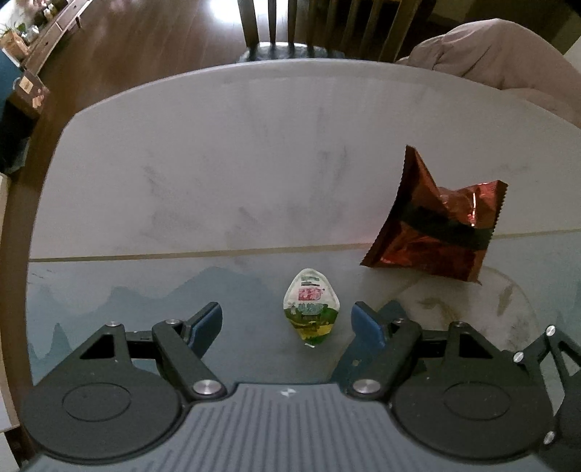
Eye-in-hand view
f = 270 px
width of the small jelly cup at column 311, row 309:
3.5 cm
the wooden chair at column 290, row 28 depth value:
57.8 cm
est. distance the crumpled red-brown foil bag at column 439, row 225 to the wooden chair at column 290, row 28:
72.2 cm
depth of the crumpled red-brown foil bag at column 439, row 225:
15.0 cm
